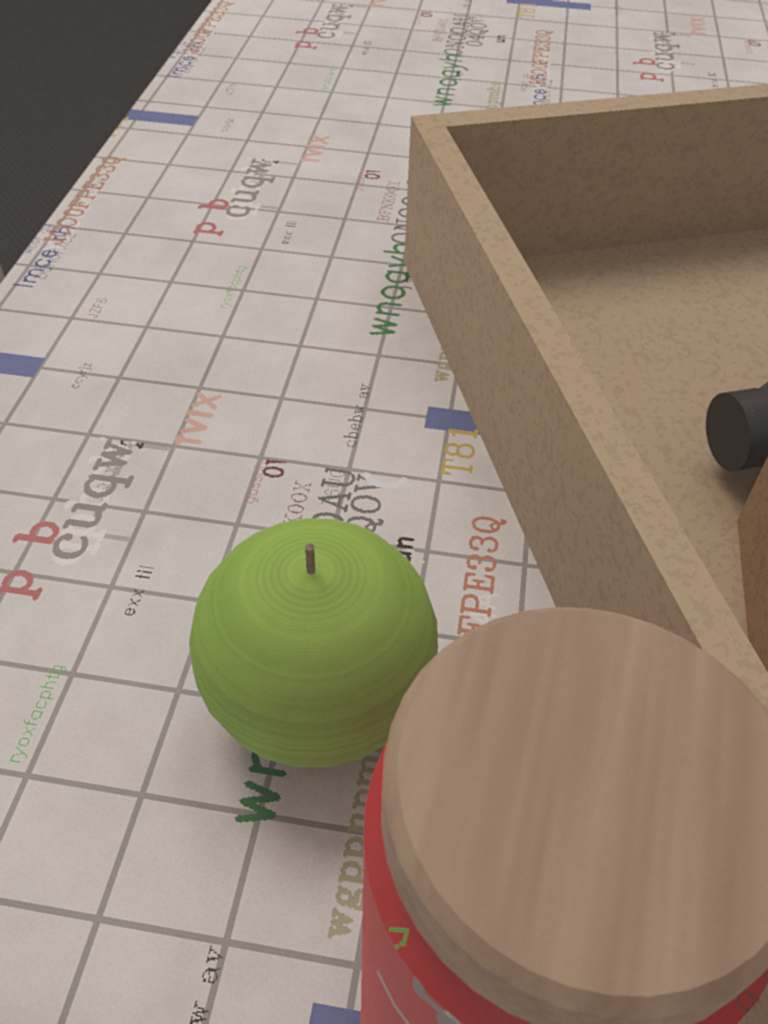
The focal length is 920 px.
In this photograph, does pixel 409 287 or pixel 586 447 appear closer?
pixel 586 447

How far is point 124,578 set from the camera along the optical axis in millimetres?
330

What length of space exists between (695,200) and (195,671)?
354 mm

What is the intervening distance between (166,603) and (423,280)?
202mm

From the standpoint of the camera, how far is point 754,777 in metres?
0.129

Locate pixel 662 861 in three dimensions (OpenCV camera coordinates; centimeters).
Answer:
(3.6, 4.6, 12.1)

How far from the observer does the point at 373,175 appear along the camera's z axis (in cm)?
51.9

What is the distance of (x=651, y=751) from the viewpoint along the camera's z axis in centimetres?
13.1

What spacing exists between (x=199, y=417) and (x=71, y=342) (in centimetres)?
8.0

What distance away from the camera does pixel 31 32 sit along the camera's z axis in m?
2.789

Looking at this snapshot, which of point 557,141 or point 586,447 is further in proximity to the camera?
point 557,141

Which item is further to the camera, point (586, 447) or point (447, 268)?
point (447, 268)

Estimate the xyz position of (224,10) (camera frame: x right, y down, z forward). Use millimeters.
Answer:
(-116, -364, 669)

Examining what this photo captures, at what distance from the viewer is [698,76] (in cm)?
61.4

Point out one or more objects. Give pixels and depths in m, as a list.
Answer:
- jar [568, 832]: 0.123 m

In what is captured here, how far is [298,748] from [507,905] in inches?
5.44

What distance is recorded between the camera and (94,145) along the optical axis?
7.689 feet

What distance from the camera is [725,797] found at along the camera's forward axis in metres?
0.127
